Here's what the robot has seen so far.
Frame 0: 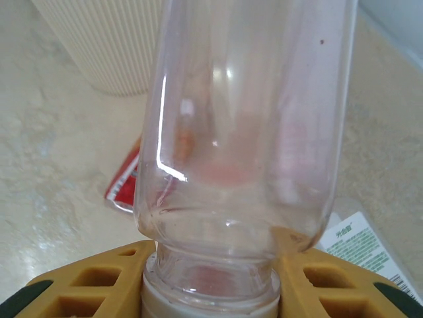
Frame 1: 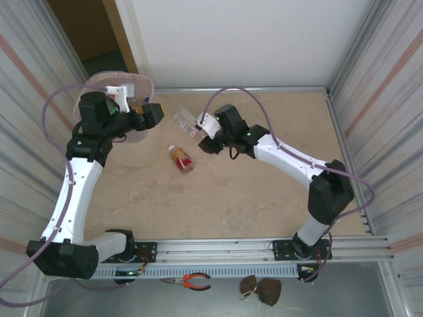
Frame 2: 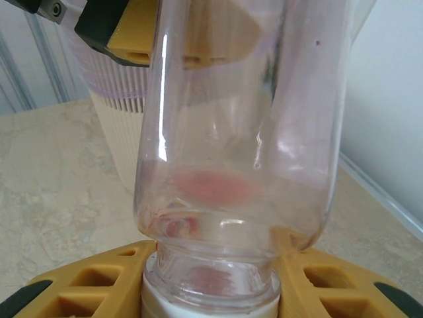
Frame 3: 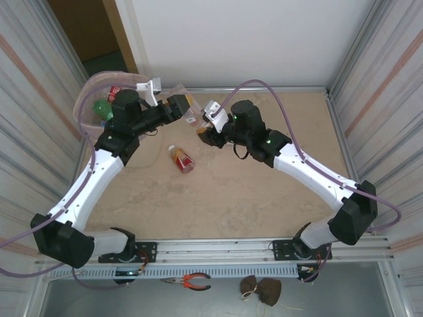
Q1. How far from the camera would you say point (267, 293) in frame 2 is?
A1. 6.4 centimeters

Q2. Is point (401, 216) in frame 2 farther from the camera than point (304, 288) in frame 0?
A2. Yes

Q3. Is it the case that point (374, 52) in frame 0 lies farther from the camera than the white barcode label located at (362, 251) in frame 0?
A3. Yes

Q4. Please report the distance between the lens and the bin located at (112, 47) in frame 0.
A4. 24.3 centimeters

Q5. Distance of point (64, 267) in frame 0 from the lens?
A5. 7.1 centimeters

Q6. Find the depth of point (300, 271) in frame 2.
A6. 6.8 centimeters

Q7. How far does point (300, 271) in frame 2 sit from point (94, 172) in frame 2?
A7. 45.7 centimeters

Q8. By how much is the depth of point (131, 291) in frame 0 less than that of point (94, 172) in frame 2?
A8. 40.2 centimeters

